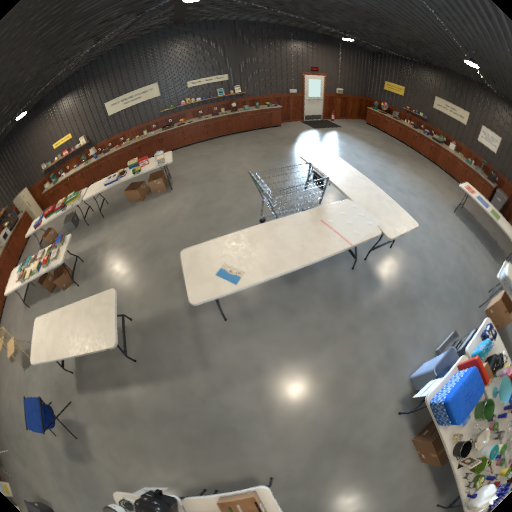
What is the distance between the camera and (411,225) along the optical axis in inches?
93.61

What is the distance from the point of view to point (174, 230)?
368.7cm

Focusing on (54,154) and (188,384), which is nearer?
(188,384)

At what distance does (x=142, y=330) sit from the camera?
251.4 cm

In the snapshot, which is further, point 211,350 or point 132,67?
point 132,67

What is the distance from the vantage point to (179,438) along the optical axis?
64.54 inches

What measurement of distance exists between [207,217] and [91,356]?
3.178 metres

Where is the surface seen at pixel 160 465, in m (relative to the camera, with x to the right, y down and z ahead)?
(-1.118, 2.454, 1.377)

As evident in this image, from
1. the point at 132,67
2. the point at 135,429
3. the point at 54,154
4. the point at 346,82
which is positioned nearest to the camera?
the point at 135,429

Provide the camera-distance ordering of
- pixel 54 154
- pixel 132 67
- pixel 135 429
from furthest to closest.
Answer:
pixel 54 154, pixel 132 67, pixel 135 429

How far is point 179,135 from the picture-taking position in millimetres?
5893

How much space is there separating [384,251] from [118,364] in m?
4.423

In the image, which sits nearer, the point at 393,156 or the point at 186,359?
the point at 186,359

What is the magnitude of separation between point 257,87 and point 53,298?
8.757m

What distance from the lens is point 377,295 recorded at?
8.501ft

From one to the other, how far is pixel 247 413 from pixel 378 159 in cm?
681.2

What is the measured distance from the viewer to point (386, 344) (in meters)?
2.152

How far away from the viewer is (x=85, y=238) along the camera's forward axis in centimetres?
388.1

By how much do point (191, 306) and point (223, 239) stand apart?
106.1 centimetres

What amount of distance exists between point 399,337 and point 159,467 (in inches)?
135.33

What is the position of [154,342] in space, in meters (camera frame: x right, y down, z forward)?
(-1.354, 1.154, 2.408)

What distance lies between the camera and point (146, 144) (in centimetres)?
563.7

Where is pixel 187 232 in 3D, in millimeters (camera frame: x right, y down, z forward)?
(-1233, -423, 3620)
